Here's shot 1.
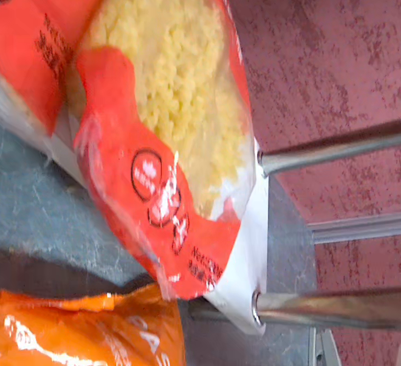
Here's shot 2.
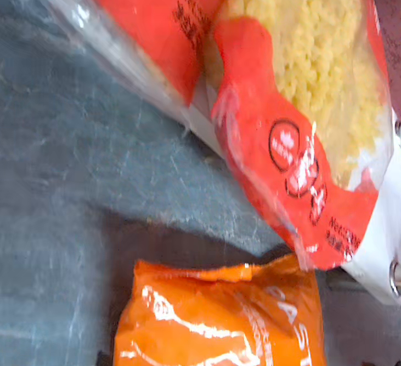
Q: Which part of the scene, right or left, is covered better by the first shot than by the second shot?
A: Right
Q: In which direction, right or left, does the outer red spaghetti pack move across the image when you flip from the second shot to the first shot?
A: Left
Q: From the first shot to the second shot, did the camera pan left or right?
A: Left
